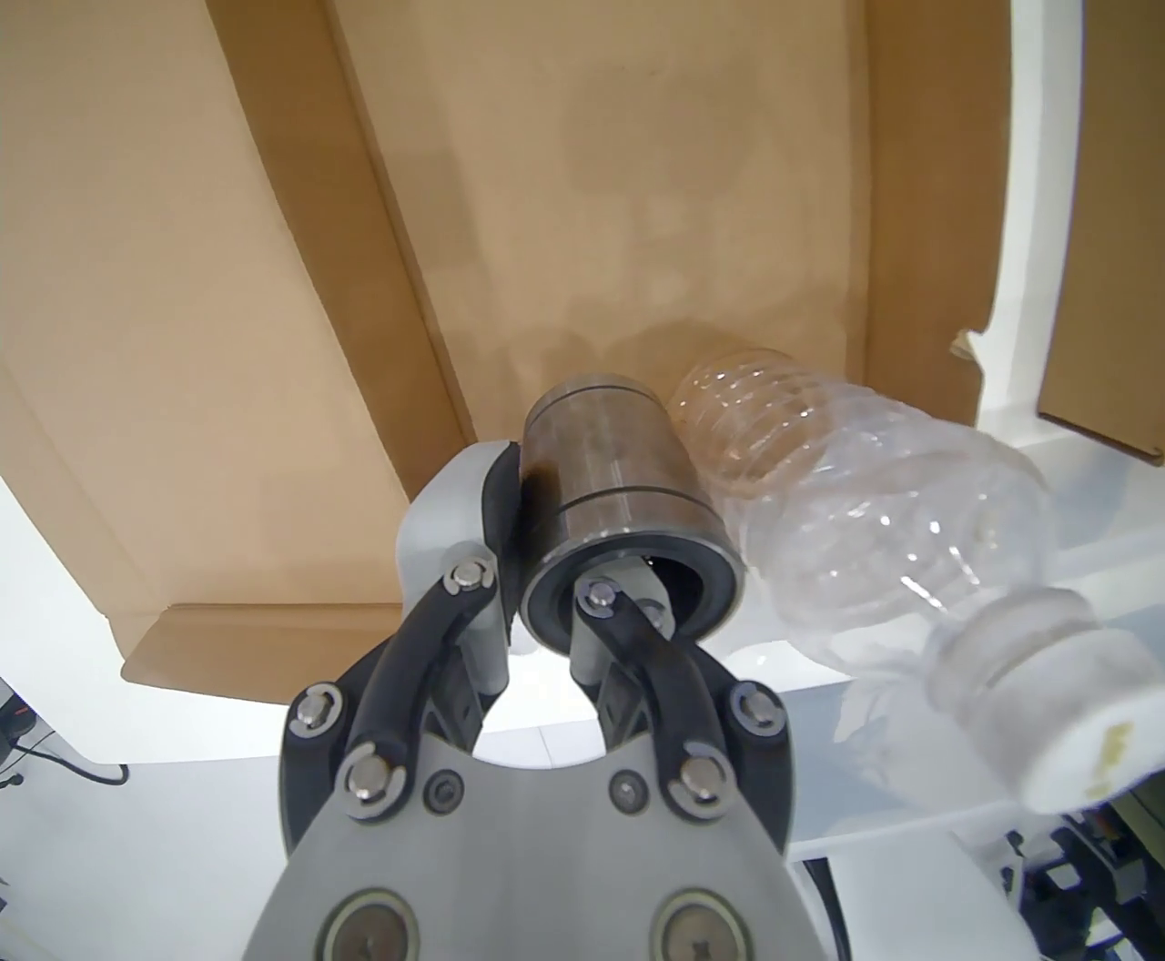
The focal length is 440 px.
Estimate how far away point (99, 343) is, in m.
0.170
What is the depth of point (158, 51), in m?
0.111
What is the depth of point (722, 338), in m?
0.204
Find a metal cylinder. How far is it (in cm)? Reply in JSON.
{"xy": [608, 475], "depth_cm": 11.6}
